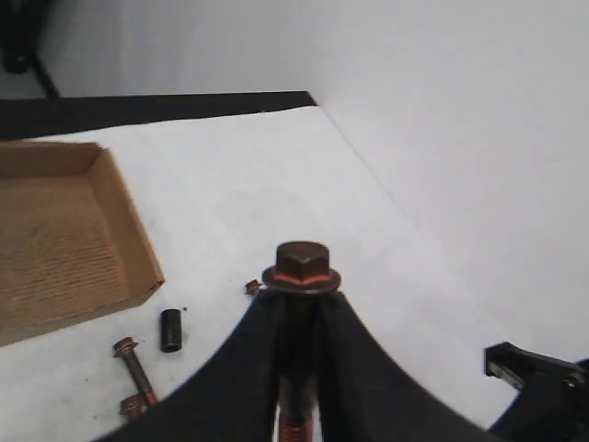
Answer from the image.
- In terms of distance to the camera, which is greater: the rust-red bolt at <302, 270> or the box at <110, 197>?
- The box.
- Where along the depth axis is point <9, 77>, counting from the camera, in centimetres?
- 148.0 centimetres.
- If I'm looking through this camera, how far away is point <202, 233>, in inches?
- 19.8 inches.
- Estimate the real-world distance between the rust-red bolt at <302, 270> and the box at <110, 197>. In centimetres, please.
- 37.1 centimetres.
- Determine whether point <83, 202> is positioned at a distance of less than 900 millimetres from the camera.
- Yep.
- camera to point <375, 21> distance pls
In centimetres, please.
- 72.5 centimetres.
